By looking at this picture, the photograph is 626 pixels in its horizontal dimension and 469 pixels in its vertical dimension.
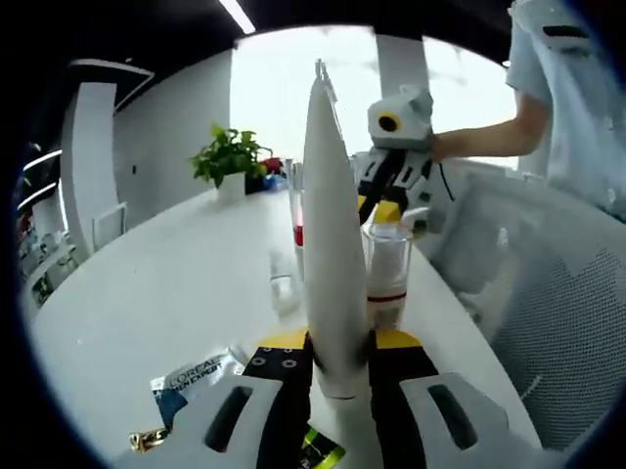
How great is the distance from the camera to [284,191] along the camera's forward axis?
977mm

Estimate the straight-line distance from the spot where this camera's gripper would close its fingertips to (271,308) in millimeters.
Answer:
138

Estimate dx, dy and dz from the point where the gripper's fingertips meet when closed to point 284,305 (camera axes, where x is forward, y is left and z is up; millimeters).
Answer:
(117, 58, -29)

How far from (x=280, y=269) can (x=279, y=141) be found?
6.786 feet

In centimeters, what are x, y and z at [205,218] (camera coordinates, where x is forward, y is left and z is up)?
(65.5, 47.0, 8.1)

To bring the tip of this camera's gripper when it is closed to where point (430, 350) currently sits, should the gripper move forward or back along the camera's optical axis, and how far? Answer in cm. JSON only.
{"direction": "forward", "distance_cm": 4.0}

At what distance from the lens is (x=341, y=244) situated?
75mm

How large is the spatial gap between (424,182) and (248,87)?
8.028 feet

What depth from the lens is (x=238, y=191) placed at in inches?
33.86

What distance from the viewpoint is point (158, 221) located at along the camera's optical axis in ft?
2.338

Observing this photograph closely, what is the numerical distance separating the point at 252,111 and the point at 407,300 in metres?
2.377

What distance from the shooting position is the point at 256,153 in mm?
870

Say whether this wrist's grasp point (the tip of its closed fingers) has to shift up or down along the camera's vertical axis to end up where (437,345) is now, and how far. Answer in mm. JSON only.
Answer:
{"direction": "down", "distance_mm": 53}

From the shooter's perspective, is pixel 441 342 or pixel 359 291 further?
pixel 441 342

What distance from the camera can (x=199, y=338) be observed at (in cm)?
18.0

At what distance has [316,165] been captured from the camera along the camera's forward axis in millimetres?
68

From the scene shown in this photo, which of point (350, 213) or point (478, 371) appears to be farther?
point (478, 371)

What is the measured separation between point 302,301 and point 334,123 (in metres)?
0.221

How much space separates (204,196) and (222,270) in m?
1.117

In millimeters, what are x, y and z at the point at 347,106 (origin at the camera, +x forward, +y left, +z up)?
(1894, -151, 1436)

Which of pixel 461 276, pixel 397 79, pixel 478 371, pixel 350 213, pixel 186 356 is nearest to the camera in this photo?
pixel 350 213

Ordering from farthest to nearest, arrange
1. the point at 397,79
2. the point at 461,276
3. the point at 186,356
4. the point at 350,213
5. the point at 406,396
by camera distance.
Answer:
the point at 397,79 > the point at 461,276 > the point at 186,356 > the point at 350,213 > the point at 406,396

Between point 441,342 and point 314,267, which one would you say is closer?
point 314,267

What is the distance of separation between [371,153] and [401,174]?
0.198ft

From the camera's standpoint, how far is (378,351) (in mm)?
82

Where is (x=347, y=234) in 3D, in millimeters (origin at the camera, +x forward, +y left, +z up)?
(75, -5, 2)

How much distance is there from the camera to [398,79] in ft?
5.651
